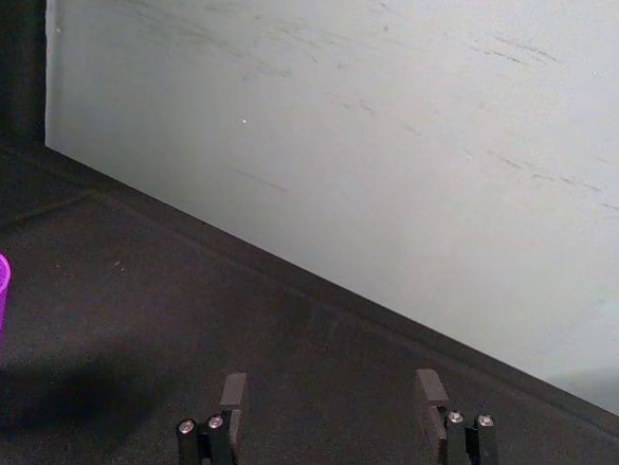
Give me the range from the camera to point (31,263).
Estimated at 0.323 m.
Can you estimate how far point (465,360) is from point (189,173)?
Approximately 0.601 m.
I'd like to know which is nearer the camera: point (465,360) or point (109,178).
Point (465,360) is the nearer one.
